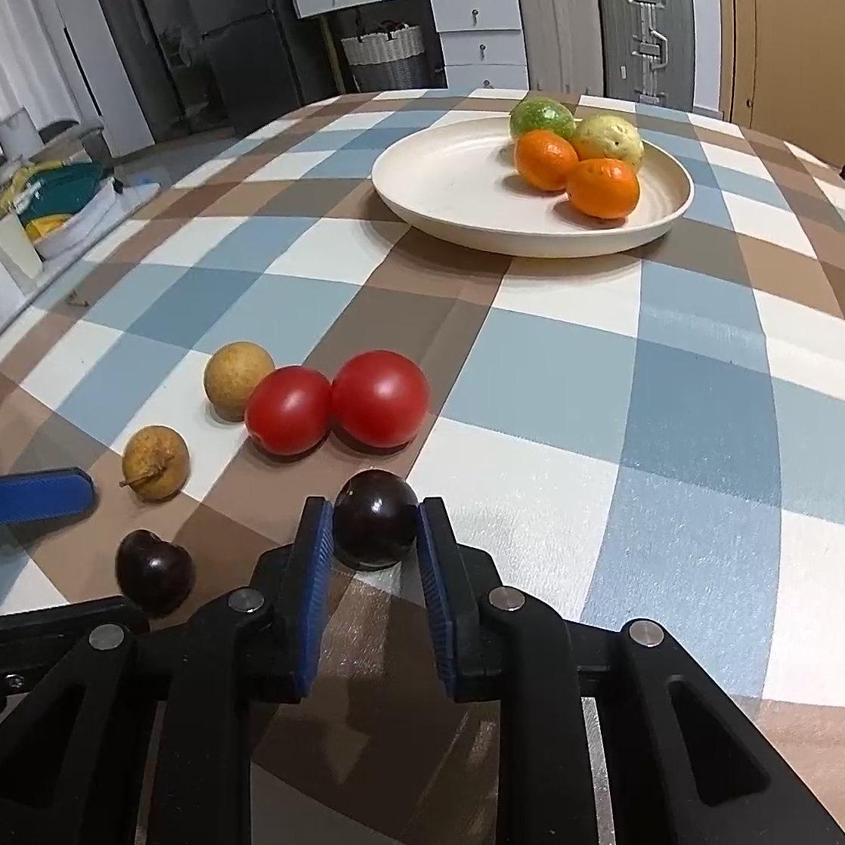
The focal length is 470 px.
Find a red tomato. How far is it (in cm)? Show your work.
Location: (382, 392)
Edge pixels: (336, 376), (423, 419)
Span in pixels = √((423 - 336)² + (419 - 376)²) = 97 px
Real span ≈ 3.0 cm
Distance from the camera = focal length · real span / span in pixels = 470 · 3.0 / 97 = 14.5 cm
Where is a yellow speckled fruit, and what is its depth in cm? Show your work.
Location: (239, 365)
Edge pixels: (214, 407), (255, 343)
Span in pixels = √((255 - 214)² + (407 - 343)²) = 76 px
Real span ≈ 2.9 cm
Distance from the camera = focal length · real span / span in pixels = 470 · 2.9 / 76 = 17.9 cm
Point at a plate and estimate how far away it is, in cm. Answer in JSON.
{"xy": [449, 181], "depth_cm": 28.2}
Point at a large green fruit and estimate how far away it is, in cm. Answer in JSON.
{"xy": [537, 109], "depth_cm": 25.4}
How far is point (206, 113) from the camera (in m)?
2.411
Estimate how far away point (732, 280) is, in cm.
18.1
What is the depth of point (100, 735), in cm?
3.9
